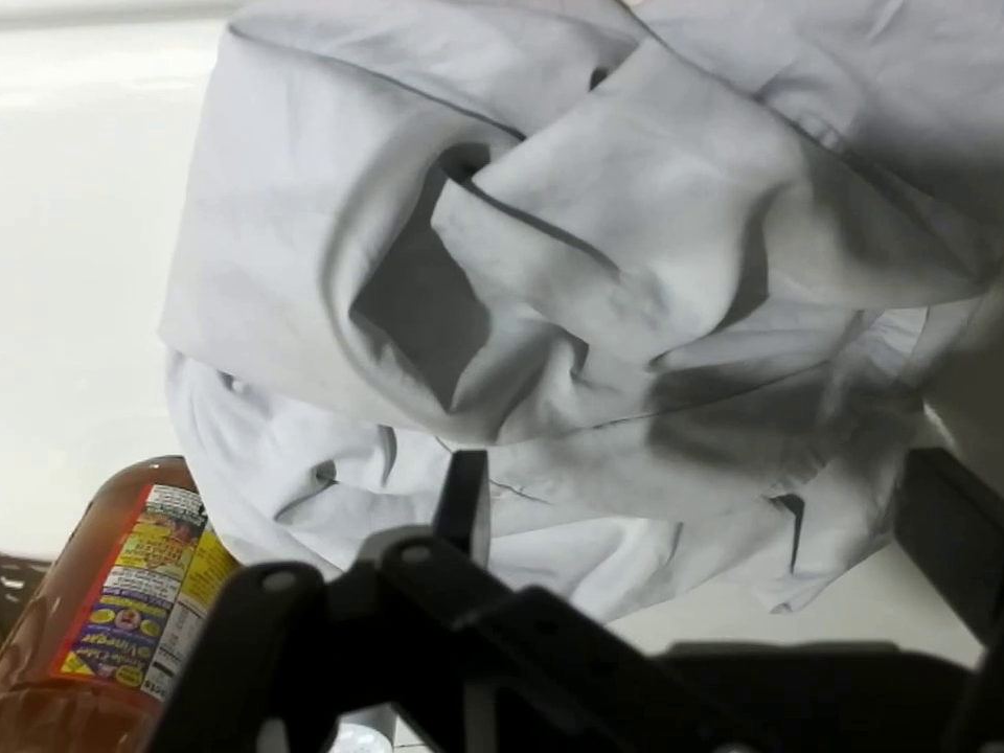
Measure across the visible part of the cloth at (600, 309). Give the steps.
True size ≈ 28.1 cm
Edge pixels: (164, 309), (971, 309)
Size in pixels = 971 − 164 = 807 px
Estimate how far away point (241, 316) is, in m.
0.233
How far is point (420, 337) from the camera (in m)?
0.246
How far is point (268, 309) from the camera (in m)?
0.228
